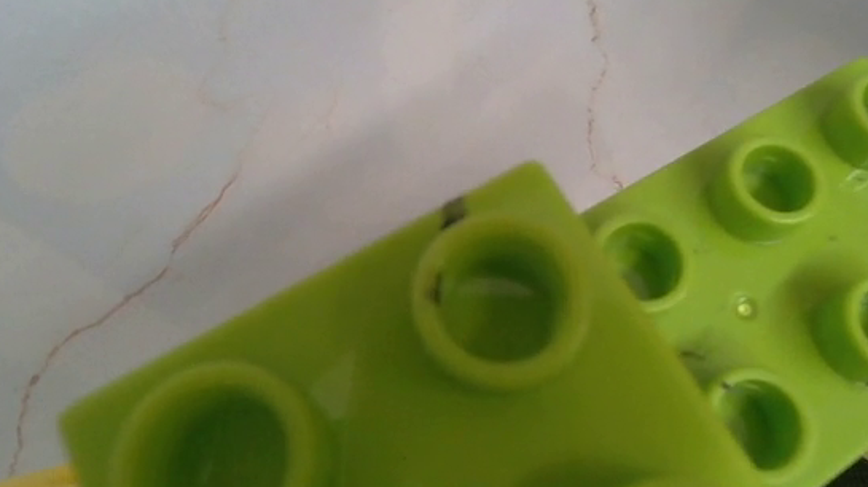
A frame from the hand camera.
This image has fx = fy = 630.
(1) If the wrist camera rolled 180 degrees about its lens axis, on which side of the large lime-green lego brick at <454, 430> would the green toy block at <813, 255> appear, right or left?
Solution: left
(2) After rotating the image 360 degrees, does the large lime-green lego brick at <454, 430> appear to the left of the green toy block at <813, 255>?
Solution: yes
